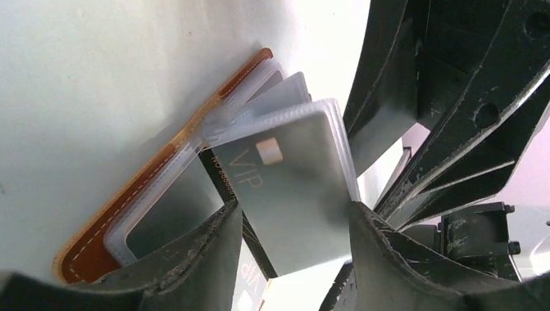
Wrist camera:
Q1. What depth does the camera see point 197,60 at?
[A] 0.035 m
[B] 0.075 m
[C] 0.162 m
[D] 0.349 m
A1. C

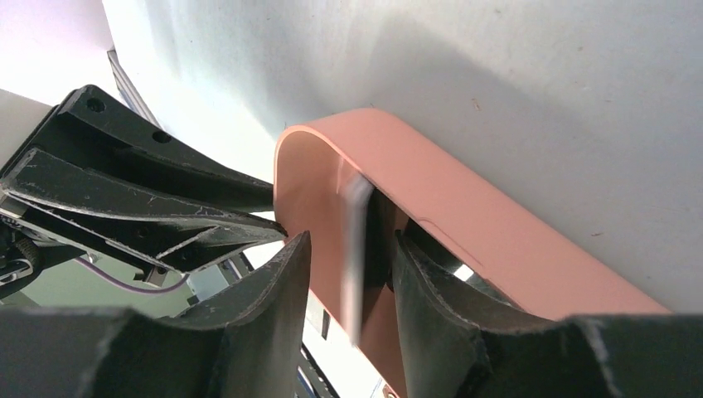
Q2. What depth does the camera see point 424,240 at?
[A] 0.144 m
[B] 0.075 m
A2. A

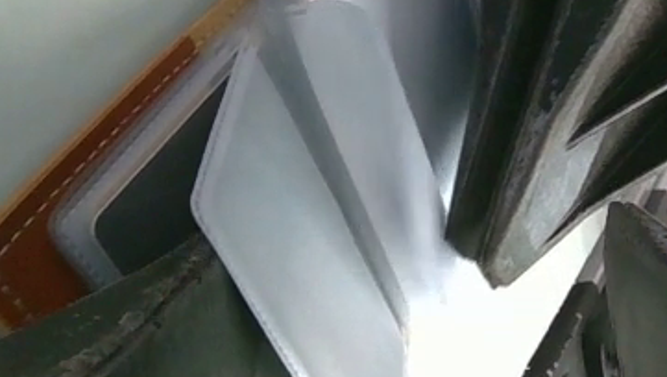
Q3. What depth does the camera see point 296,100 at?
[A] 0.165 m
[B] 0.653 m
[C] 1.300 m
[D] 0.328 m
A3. A

